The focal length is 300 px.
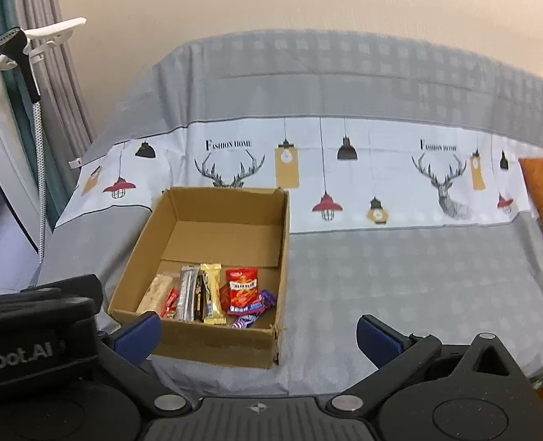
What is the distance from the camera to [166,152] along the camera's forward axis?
30.46 inches

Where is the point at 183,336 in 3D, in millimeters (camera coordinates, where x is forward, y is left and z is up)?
(438, 139, -181)

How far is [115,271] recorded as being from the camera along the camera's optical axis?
48.2 cm

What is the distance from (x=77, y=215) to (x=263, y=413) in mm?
655

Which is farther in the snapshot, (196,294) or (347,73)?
(347,73)

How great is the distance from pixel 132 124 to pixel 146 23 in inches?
15.45

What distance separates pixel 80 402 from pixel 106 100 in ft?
4.03

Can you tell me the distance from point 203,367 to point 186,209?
1.220ft

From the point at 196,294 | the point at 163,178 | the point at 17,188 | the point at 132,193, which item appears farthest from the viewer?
the point at 17,188

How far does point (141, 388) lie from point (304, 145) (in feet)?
2.54

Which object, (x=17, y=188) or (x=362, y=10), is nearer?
(x=362, y=10)

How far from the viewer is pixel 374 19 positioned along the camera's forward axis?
760mm

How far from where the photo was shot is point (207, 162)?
782 millimetres

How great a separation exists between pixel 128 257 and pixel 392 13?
3.313 feet

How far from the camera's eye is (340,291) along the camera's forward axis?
60.1 cm

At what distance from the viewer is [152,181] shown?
68.2 centimetres

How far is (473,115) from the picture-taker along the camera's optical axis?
758 mm

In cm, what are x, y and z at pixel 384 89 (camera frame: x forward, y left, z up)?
(76.3, -32.1, 37.8)

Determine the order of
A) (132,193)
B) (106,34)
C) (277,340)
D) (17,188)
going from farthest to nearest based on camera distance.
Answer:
1. (17,188)
2. (106,34)
3. (132,193)
4. (277,340)

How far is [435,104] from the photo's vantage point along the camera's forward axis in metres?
0.76

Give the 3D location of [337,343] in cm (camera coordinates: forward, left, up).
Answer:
(51.1, -12.3, -22.2)

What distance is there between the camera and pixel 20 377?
0.163 feet

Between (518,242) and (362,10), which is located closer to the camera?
(518,242)
